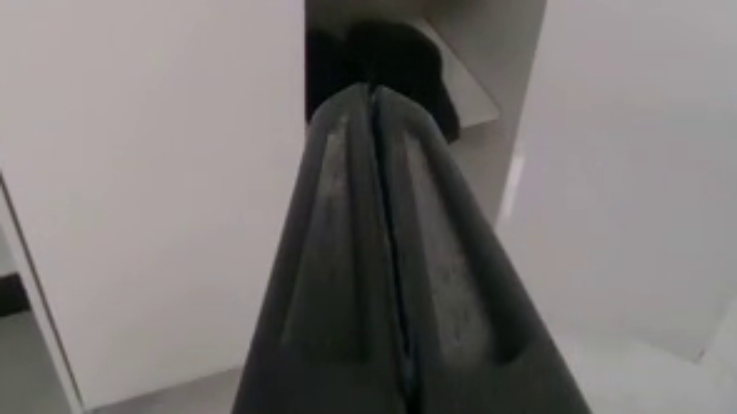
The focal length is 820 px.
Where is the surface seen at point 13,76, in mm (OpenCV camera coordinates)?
(-228, -84, 513)

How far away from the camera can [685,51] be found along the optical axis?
651mm

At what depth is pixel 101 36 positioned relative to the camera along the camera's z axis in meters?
0.519

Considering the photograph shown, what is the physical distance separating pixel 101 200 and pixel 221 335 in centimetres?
23.2

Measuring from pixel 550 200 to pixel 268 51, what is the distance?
34.7 centimetres

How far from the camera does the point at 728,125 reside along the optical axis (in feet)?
2.236

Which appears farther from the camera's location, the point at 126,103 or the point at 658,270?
the point at 658,270

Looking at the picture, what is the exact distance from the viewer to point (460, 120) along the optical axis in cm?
82.1

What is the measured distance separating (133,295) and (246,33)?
0.888 ft

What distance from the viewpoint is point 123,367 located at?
779 millimetres

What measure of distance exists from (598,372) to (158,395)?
510mm

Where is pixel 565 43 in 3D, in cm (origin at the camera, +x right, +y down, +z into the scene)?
(15.9, -13.4, 68.6)

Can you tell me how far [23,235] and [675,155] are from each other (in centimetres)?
53.1

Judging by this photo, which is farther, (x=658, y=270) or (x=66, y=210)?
(x=658, y=270)

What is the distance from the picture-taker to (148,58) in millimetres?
547

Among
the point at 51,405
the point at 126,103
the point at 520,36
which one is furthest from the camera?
the point at 51,405

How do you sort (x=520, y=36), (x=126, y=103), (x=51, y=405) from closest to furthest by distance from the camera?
1. (x=126, y=103)
2. (x=520, y=36)
3. (x=51, y=405)

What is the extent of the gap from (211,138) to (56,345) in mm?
248

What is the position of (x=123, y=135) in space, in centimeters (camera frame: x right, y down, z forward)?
(-17.7, -5.1, 58.4)

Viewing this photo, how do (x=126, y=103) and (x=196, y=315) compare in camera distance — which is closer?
(x=126, y=103)

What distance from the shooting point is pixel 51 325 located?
694 millimetres

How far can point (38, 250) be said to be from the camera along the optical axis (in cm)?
62.8

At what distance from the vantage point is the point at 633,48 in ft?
2.186
